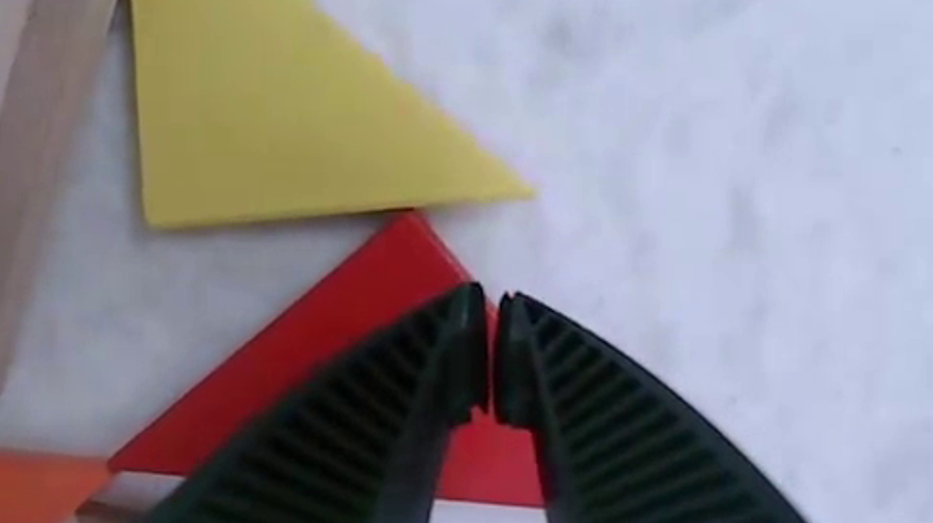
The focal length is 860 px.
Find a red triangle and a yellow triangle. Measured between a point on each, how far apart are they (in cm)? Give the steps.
Red triangle: pixel (401, 269), depth ≈ 15.3 cm
Yellow triangle: pixel (273, 119), depth ≈ 15.4 cm
Difference across the image ≈ 3.5 cm
Depth difference = 15.4 − 15.3 = 0.1 cm
Total distance = √(difference across the image² + depth difference²) = √(3.5² + 0.1²) = 3.5 cm
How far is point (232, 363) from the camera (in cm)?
15.3
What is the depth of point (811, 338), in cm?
15.8
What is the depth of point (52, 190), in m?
0.157
